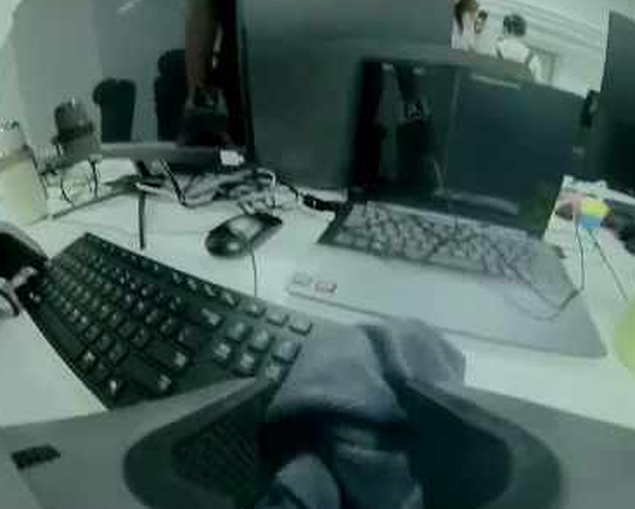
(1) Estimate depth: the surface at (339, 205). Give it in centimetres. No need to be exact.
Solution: 38 centimetres
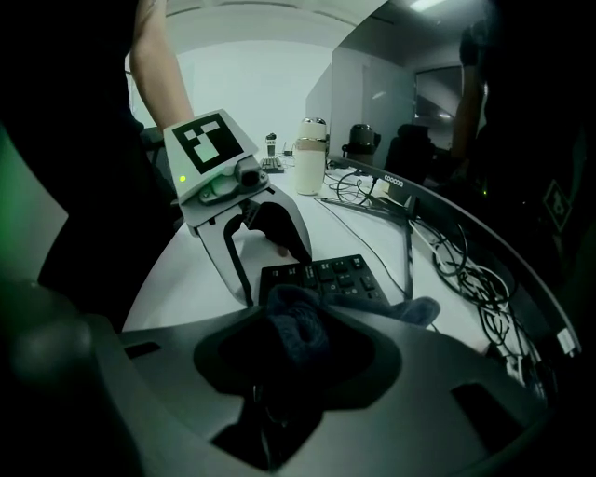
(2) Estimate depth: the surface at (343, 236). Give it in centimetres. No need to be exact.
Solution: 25 centimetres
